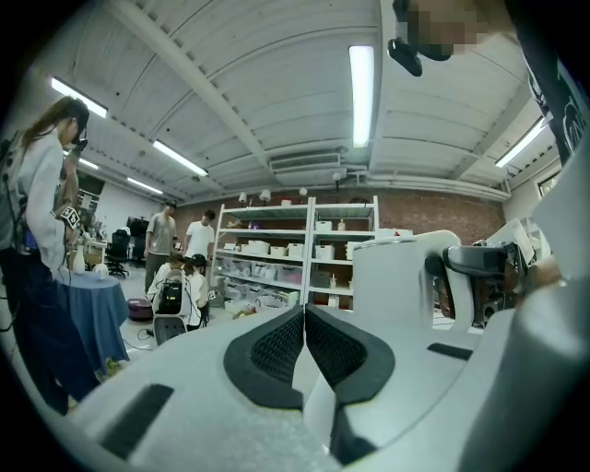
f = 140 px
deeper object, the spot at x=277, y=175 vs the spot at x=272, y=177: the spot at x=272, y=177
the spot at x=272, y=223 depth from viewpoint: 296 centimeters
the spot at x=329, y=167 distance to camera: 224 centimeters
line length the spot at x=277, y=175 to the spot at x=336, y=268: 208 centimeters
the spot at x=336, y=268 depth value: 238 centimeters
